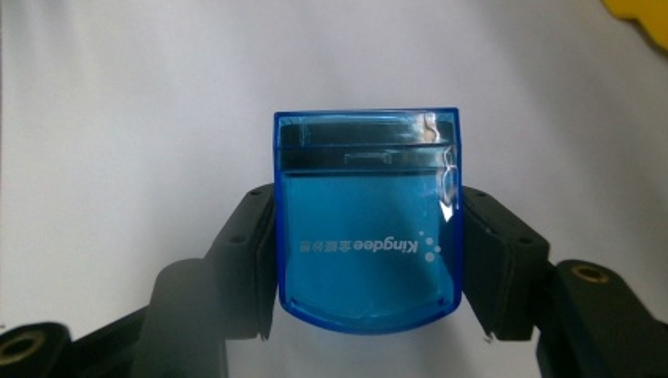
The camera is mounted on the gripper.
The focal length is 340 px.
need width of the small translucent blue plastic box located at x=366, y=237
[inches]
1.8in

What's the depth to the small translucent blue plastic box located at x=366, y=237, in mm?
81mm

